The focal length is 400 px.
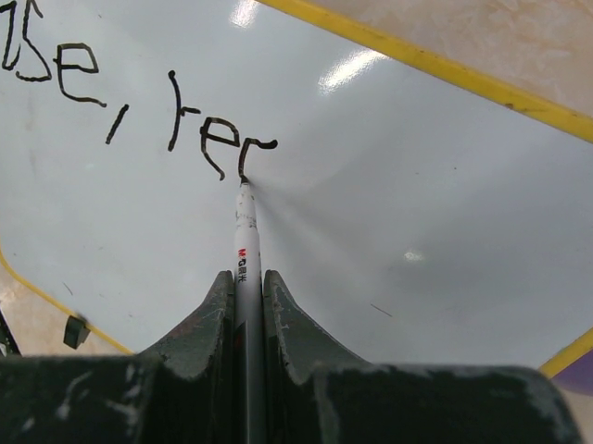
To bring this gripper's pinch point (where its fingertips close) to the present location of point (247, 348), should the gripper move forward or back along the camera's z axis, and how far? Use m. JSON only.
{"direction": "back", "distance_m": 0.048}

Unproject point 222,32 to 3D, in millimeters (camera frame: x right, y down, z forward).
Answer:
(-28, -70, 147)

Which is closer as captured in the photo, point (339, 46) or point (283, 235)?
point (339, 46)

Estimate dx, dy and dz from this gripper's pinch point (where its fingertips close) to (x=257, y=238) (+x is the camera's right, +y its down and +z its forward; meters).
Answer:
(0.001, -0.016, 0.001)

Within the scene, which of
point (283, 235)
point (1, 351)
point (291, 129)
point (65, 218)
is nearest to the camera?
point (291, 129)

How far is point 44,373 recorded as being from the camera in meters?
0.033

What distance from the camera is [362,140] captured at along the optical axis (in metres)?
0.154

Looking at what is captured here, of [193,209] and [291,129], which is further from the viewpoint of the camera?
[193,209]

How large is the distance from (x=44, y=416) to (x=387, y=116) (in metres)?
0.139

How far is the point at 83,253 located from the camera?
266 millimetres

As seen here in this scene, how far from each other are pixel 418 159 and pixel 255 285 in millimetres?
77

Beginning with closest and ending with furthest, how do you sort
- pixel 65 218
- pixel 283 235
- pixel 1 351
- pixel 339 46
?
pixel 339 46, pixel 283 235, pixel 65 218, pixel 1 351

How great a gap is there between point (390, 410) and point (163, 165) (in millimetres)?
177

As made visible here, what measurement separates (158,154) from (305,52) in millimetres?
87

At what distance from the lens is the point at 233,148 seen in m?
0.171

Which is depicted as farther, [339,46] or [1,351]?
[1,351]

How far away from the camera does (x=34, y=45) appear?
0.181 metres

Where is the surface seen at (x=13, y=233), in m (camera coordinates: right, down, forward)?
(-0.224, 0.009, 0.298)

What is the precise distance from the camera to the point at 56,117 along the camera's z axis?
200 millimetres

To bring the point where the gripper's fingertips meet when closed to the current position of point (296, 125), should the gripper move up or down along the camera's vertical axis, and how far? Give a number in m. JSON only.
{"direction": "up", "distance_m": 0.059}

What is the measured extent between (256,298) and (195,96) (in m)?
0.093

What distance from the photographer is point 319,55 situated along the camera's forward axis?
0.466ft

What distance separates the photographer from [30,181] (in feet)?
0.801

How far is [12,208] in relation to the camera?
27.6cm

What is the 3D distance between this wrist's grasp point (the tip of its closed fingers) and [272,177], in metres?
0.048

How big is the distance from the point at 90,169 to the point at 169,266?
2.75 inches

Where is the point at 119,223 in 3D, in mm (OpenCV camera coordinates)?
(-104, 1, 227)
